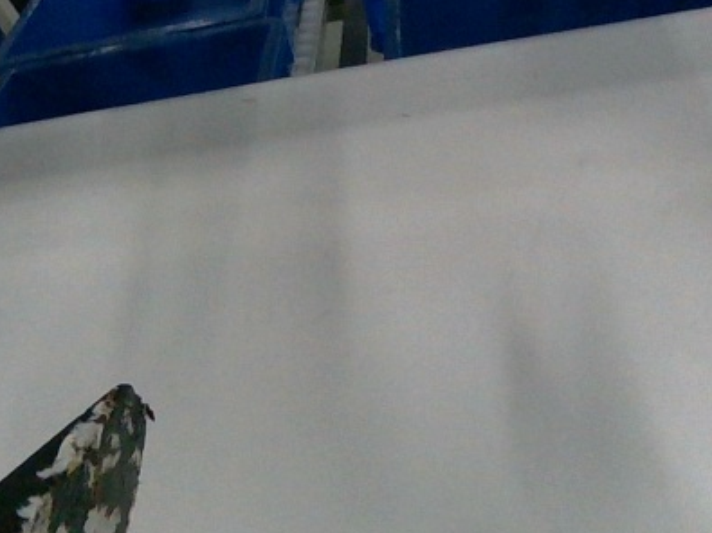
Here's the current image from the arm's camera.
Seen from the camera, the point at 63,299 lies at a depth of 0.240 meters.
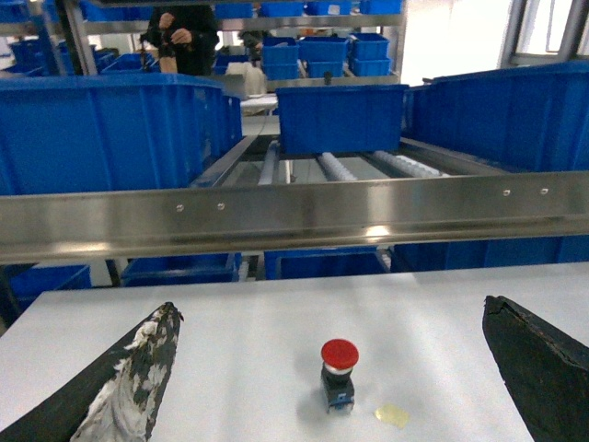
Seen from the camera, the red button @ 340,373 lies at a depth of 0.365 meters.
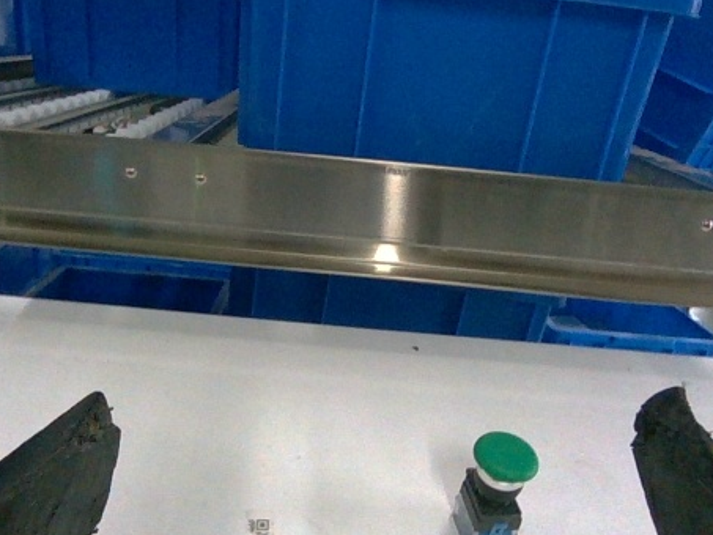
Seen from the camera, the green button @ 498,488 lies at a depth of 0.374 meters.
